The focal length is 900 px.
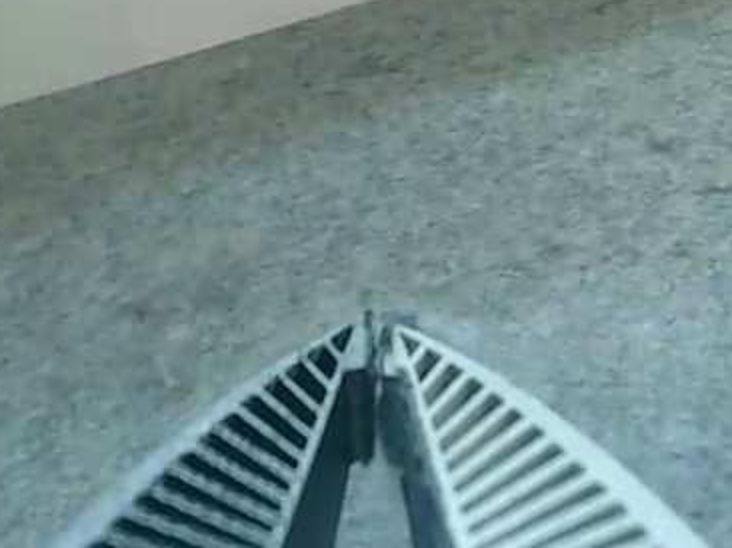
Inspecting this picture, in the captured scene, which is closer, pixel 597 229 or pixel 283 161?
pixel 597 229

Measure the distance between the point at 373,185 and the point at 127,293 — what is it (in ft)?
0.334

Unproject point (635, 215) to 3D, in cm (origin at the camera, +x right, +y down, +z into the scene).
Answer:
(9.2, -2.0, 30.3)

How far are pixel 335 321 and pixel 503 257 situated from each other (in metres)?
0.061

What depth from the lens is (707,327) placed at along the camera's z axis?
0.264 metres

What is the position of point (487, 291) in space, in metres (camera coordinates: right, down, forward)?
(0.040, 0.006, 0.299)

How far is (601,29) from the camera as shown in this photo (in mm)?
387

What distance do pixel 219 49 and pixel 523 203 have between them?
21.7cm

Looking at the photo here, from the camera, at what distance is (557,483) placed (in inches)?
3.69

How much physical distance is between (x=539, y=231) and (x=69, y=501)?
17.3 cm

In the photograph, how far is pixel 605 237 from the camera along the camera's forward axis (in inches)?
11.81

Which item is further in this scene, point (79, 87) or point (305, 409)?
point (79, 87)

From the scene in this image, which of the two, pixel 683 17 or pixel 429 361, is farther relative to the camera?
pixel 683 17

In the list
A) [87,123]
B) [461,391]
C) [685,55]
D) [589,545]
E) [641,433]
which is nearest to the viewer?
[589,545]

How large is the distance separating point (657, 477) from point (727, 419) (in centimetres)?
2.6

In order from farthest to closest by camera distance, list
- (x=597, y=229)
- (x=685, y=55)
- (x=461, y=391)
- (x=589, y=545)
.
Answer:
(x=685, y=55)
(x=597, y=229)
(x=461, y=391)
(x=589, y=545)

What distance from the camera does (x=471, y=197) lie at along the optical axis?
0.333 metres

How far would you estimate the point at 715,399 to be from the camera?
248 millimetres

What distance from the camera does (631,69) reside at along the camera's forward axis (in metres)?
0.361

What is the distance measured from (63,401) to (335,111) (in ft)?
0.542

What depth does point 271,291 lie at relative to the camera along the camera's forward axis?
0.328 m

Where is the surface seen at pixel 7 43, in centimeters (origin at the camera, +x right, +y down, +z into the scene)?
(-18.1, -11.7, 46.2)

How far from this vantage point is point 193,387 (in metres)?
0.306
